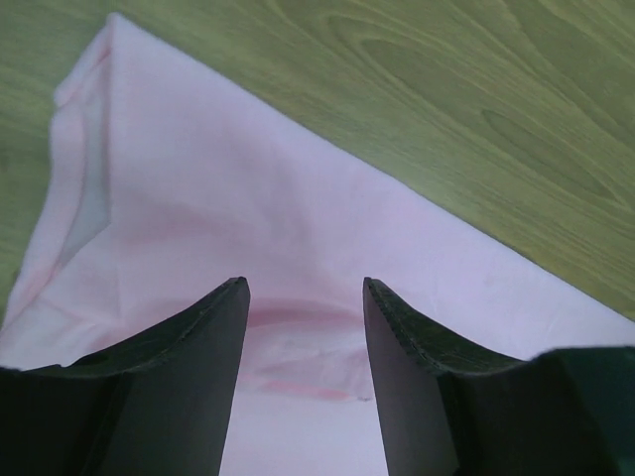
forward gap from the jaw tips along the tool axis to the cloth @ column 189, row 187: 3 inches.
the cloth @ column 189, row 187 lateral side vs the fingertips: Left.
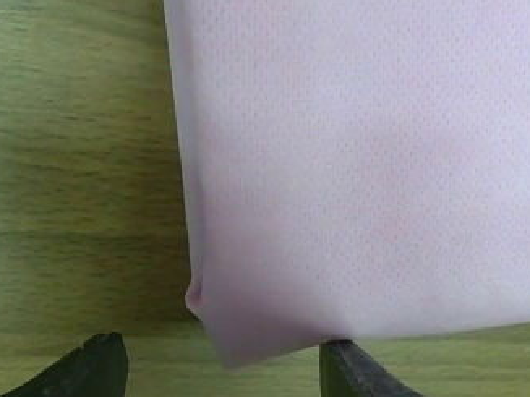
forward gap from the jaw tips along the tool axis to the cloth @ column 465, row 99: 1 inch.
the cloth @ column 465, row 99 lateral side vs the fingertips: Right.
